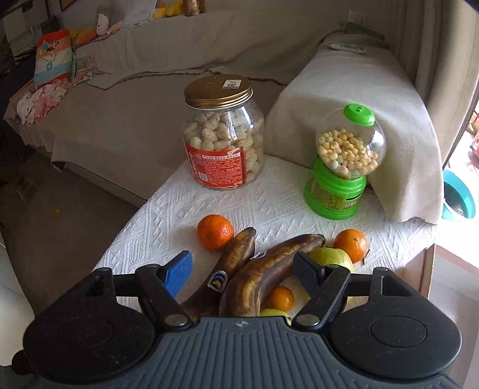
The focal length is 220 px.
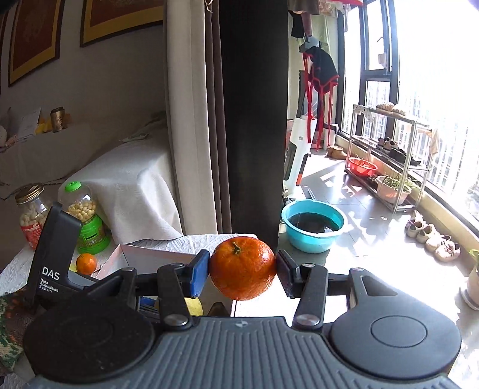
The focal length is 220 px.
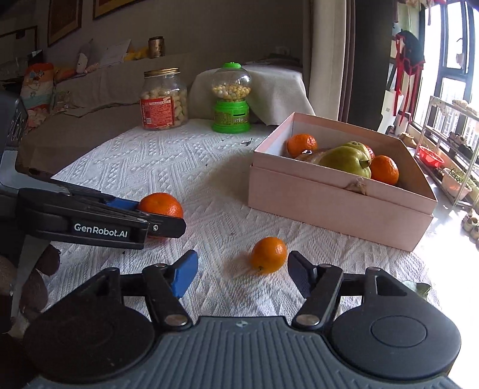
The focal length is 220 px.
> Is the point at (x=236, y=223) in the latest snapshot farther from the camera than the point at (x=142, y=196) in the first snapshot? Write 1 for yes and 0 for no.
0
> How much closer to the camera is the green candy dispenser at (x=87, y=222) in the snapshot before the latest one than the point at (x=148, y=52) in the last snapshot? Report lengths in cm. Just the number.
66.5
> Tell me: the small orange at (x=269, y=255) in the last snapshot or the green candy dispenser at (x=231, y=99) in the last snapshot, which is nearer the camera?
small orange
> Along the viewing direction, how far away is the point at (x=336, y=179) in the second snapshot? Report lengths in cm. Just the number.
211.7
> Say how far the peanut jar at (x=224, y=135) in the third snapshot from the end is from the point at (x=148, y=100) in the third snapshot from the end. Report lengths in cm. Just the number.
63.2
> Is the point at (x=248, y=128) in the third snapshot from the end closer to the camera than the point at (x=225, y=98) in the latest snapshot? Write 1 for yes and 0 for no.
1
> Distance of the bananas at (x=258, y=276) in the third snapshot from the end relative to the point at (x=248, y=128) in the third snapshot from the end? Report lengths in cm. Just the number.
17.9
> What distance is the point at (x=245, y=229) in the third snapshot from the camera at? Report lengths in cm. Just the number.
22.4
